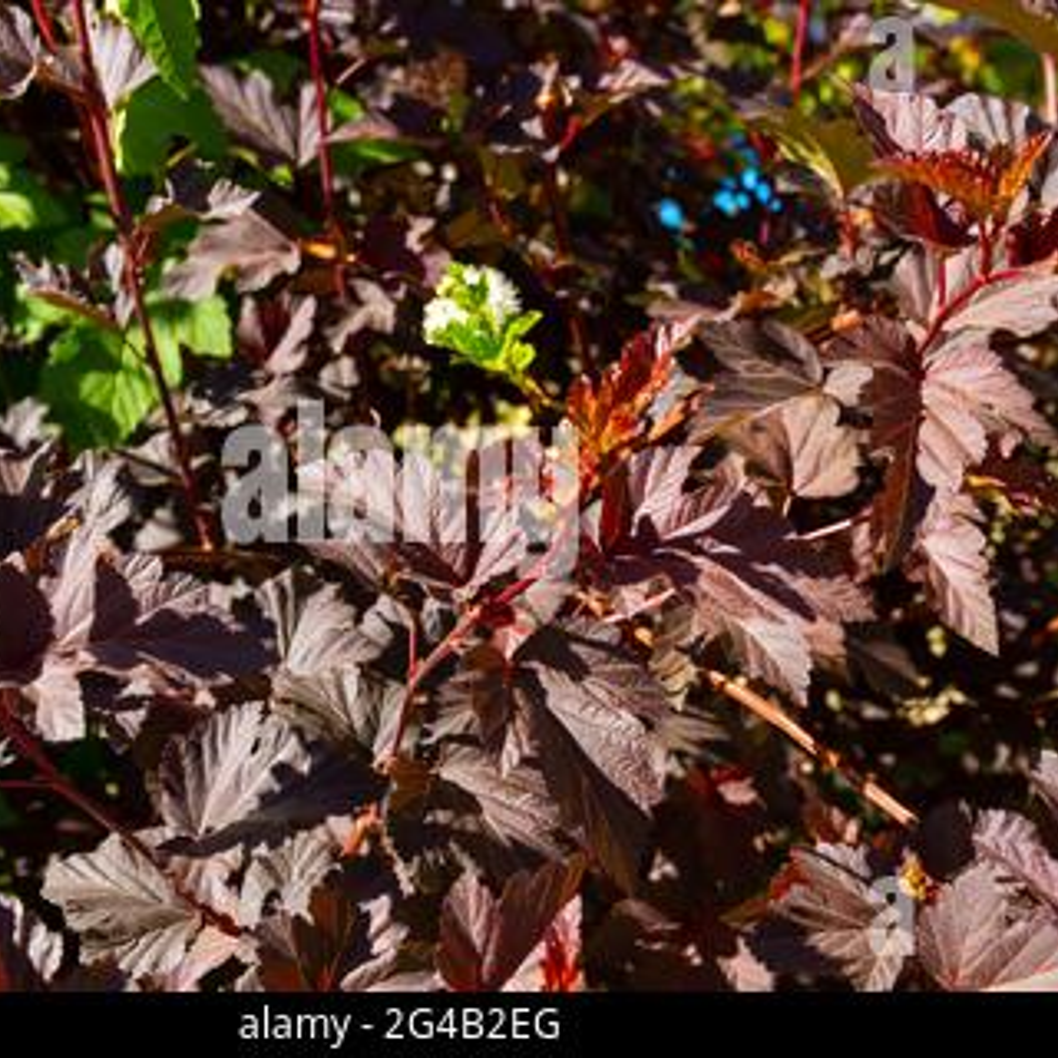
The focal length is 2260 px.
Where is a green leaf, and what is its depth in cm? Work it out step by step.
Location: (821, 147)
Edge pixels: (758, 114), (867, 173)
Apparent size = sqrt((867 - 758)^2 + (173 - 114)^2) = 124 px
Physical size: about 4.6 cm
Distance from the camera = focal length * physical size / apparent size = 2260 * 4.6 / 124 = 83.8 cm
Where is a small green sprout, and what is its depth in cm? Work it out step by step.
Location: (481, 319)
Edge pixels: (441, 282), (527, 365)
Apparent size = sqrt((527 - 441)^2 + (365 - 282)^2) = 120 px
Physical size: about 3.7 cm
Distance from the camera = focal length * physical size / apparent size = 2260 * 3.7 / 120 = 69.7 cm
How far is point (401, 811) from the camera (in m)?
0.766
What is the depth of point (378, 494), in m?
0.750
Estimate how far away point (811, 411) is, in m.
0.834
